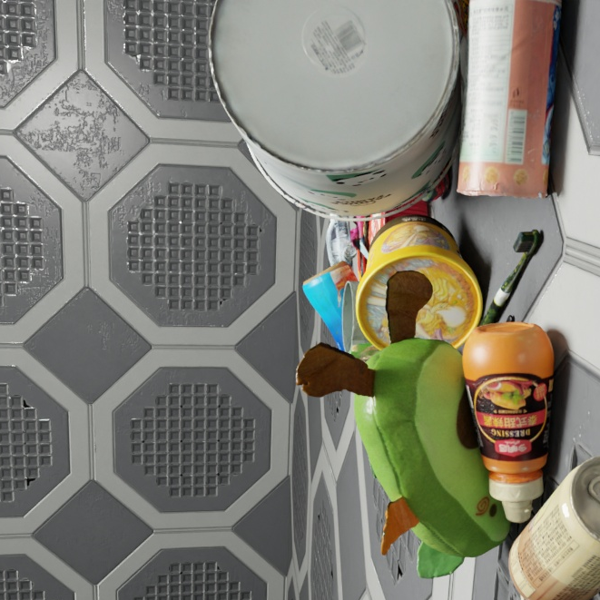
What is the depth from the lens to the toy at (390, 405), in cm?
65.8
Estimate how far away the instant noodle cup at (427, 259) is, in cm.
82.0
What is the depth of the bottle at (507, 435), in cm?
61.8
